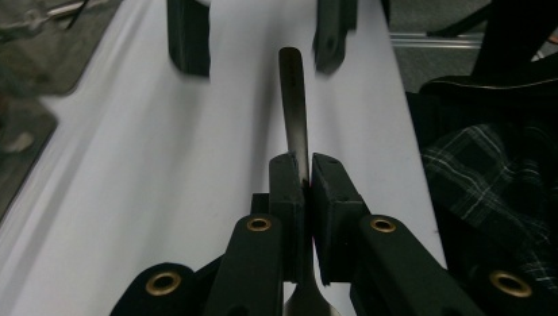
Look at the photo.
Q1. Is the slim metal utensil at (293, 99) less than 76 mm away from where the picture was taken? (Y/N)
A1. N.

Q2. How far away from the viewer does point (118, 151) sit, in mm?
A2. Roughly 204 mm.

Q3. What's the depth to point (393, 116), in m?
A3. Roughly 0.213 m.

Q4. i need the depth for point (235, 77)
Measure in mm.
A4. Roughly 239 mm.

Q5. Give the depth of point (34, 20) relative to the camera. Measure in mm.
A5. Roughly 198 mm.

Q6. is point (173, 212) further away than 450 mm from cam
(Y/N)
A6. N.

